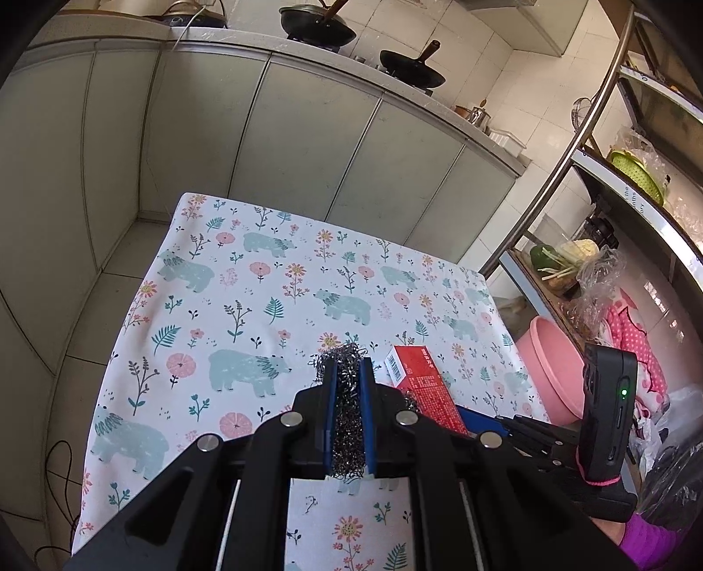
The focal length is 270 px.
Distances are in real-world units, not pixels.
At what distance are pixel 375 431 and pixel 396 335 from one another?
23.1cm

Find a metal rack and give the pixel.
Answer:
(582, 148)

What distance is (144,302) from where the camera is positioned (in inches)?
7.11

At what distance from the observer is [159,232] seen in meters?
0.853

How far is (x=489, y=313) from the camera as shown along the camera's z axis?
16.58 inches

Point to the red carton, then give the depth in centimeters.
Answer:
(417, 381), 22.1 centimeters

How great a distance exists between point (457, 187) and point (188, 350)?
1.176 meters

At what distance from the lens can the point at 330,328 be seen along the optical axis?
262 millimetres

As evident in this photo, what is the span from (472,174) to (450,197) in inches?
5.98

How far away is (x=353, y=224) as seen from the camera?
112.8 centimetres

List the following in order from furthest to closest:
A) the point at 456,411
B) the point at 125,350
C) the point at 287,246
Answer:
the point at 287,246 > the point at 456,411 > the point at 125,350

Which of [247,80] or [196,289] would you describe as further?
[247,80]

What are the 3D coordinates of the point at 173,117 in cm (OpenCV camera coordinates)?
(-58.5, -56.9, 62.8)

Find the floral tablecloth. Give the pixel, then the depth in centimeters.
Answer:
[245,308], 23.5 centimeters

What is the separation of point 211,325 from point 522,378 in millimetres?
409

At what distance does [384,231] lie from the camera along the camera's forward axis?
1.187m

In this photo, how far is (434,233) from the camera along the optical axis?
1.242 meters

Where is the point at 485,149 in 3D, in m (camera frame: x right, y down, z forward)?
(0.568, -0.588, 0.958)

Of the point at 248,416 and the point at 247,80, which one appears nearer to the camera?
the point at 248,416

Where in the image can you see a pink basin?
(554, 366)

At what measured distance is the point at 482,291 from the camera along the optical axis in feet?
1.508

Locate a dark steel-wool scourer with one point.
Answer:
(340, 354)
